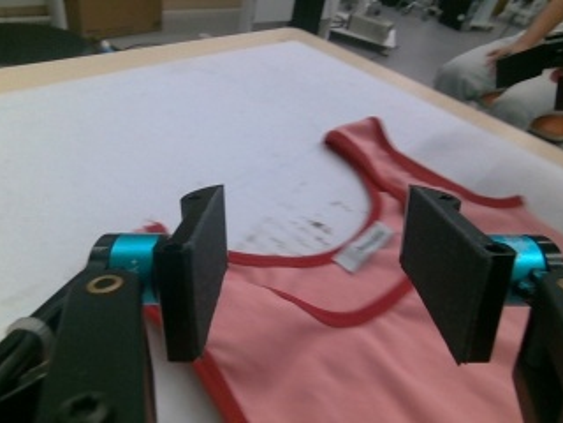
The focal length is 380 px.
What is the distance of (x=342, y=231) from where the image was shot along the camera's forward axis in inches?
10.59

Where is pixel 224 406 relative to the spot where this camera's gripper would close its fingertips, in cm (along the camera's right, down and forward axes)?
(-3.5, 8.2, 5.2)

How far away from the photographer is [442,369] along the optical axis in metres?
0.202

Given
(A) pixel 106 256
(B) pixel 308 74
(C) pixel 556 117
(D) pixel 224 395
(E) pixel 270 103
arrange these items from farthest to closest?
1. (C) pixel 556 117
2. (B) pixel 308 74
3. (E) pixel 270 103
4. (D) pixel 224 395
5. (A) pixel 106 256

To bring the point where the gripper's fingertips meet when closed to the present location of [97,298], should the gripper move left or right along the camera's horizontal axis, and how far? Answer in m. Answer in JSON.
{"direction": "left", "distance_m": 0.042}

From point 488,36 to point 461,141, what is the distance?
473.0cm

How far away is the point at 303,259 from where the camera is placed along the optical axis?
241 mm

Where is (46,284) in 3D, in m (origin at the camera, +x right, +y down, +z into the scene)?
(-0.119, 0.037, 0.192)

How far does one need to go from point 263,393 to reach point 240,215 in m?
0.119

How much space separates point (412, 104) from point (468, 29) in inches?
180.62

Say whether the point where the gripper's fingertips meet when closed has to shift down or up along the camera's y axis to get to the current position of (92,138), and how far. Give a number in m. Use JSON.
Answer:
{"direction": "up", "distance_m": 0.058}

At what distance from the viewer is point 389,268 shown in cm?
25.0

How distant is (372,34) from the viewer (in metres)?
2.919

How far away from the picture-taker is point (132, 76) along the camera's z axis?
38.1 cm

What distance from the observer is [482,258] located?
0.070 m

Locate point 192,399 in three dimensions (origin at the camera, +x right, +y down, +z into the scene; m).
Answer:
(-0.039, 0.082, 0.165)

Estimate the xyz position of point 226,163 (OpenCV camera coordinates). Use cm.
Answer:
(-4.4, -3.8, 30.2)

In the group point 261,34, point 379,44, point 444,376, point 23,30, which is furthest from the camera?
point 379,44

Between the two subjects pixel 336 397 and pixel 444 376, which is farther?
pixel 444 376

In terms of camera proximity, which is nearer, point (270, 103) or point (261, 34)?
point (270, 103)

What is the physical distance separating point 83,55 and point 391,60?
2.421 meters

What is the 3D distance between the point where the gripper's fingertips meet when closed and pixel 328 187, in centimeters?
19.6

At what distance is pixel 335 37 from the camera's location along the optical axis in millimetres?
2918

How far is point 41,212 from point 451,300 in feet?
0.759

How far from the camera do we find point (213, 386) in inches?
6.63

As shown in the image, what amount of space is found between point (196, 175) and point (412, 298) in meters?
0.172

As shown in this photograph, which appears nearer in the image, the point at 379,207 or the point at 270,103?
the point at 379,207
